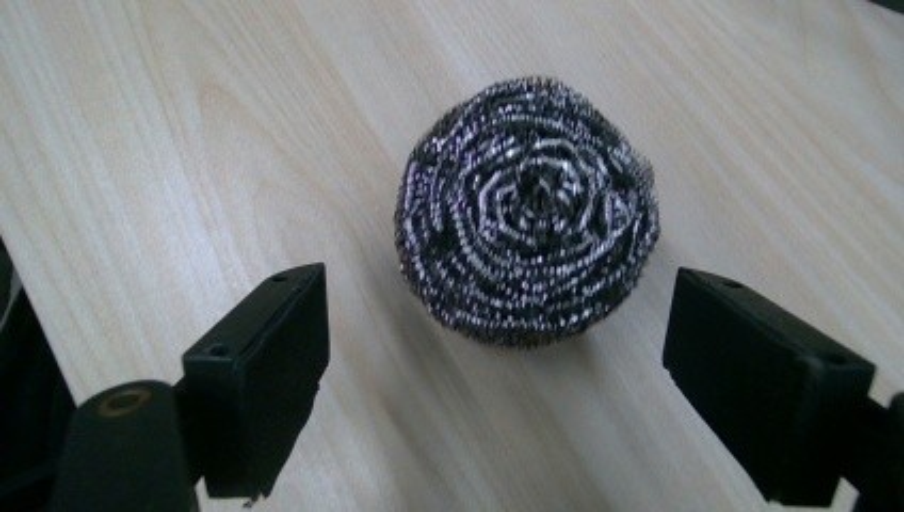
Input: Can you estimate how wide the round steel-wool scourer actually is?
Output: around 2.2in
